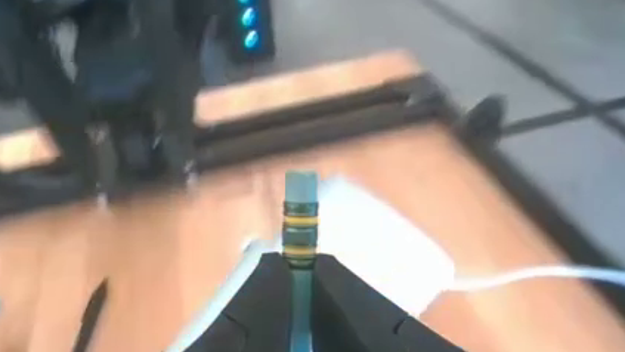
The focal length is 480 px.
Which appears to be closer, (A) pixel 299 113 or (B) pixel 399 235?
(B) pixel 399 235

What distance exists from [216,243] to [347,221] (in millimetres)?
256

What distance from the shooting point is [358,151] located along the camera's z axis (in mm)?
576

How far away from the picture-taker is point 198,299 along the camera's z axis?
1.382 feet

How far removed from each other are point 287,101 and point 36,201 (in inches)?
13.44

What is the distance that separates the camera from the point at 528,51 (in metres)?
2.321

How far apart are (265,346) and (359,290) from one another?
0.028m

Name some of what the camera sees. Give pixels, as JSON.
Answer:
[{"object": "pencil", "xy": [297, 277]}]

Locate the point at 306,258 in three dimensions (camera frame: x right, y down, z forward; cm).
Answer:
(-0.2, 1.8, 10.2)

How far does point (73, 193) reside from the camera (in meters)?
0.528

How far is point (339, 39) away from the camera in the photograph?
2.571m

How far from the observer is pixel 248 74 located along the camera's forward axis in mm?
2379

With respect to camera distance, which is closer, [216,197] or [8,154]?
[216,197]

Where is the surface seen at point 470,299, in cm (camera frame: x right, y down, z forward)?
(12.8, 10.2, 40.7)

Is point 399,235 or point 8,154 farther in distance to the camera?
point 8,154

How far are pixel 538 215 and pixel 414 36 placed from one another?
220.8 cm

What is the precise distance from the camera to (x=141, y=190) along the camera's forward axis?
0.546 metres

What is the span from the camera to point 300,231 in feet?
0.342
